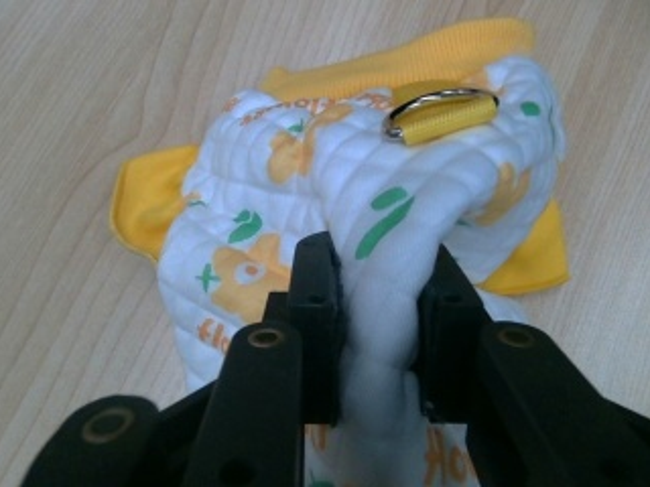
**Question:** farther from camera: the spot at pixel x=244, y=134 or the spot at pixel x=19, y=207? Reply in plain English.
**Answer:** Between the spot at pixel x=244, y=134 and the spot at pixel x=19, y=207, the one lying at greater depth is the spot at pixel x=19, y=207.

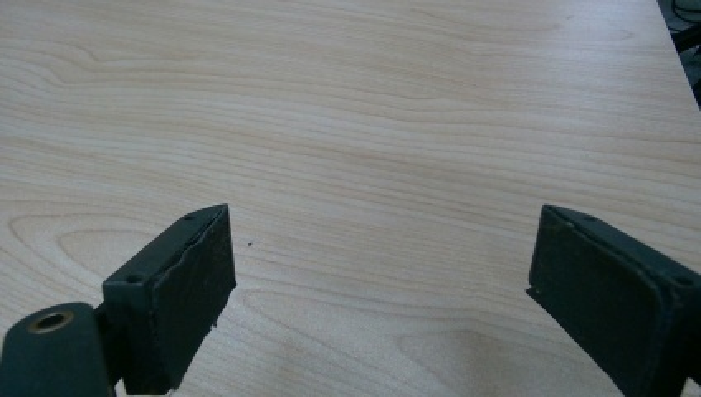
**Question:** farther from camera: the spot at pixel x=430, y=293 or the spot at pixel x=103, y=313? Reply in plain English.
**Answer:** Between the spot at pixel x=430, y=293 and the spot at pixel x=103, y=313, the one lying at greater depth is the spot at pixel x=430, y=293.

